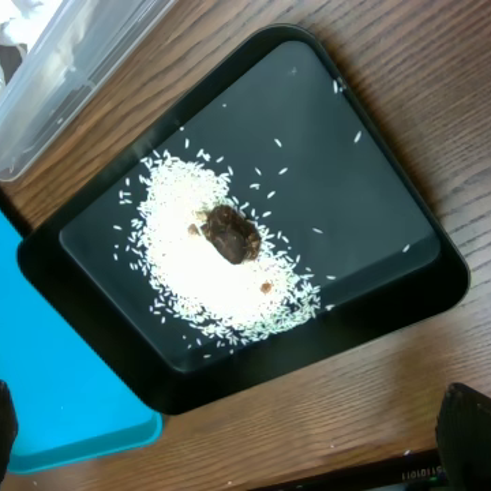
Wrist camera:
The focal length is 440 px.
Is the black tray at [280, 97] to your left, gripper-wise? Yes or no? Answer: no
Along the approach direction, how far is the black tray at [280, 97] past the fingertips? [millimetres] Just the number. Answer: 204
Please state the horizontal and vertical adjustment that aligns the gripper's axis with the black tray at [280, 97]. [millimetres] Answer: 32 right, 41 up
